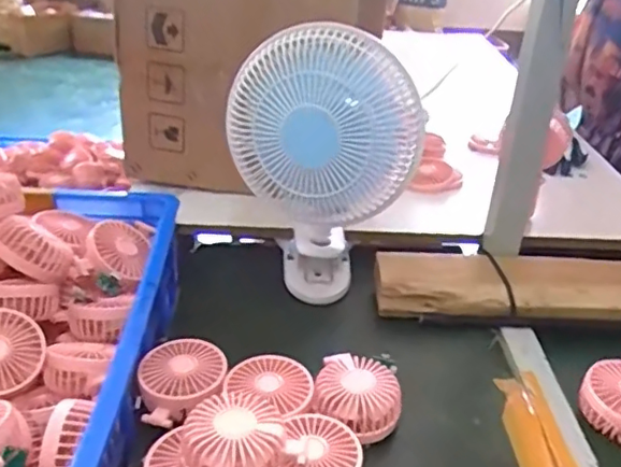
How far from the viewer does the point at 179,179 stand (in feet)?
3.078

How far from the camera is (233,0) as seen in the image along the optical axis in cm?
80.8

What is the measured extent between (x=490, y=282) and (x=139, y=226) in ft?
1.477

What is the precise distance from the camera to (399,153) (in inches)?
25.17

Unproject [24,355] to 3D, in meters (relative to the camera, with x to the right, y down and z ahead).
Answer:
(-0.277, 0.118, 0.612)

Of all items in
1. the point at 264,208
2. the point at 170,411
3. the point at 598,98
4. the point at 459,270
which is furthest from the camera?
the point at 598,98

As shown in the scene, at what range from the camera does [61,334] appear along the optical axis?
724 millimetres

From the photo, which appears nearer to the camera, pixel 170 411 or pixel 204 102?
pixel 170 411

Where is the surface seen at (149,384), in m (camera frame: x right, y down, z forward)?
(-0.157, 0.148, 0.619)

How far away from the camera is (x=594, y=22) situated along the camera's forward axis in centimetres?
114.1

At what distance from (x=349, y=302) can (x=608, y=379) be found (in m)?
0.307

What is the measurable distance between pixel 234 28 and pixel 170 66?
0.100 meters

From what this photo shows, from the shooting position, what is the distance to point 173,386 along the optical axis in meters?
0.622

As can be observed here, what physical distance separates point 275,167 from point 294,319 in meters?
0.208

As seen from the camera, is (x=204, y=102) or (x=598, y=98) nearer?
(x=204, y=102)

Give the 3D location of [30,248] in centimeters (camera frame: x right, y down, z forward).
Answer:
(-30.3, 1.6, 68.5)

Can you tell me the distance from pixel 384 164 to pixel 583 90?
2.339ft

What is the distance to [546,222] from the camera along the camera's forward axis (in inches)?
39.22

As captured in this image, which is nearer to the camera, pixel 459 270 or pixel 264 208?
pixel 459 270

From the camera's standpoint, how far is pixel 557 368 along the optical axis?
2.532 feet

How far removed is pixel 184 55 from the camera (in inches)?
33.08

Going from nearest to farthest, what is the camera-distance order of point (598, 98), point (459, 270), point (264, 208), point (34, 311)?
point (34, 311) < point (459, 270) < point (264, 208) < point (598, 98)

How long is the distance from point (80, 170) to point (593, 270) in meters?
1.314
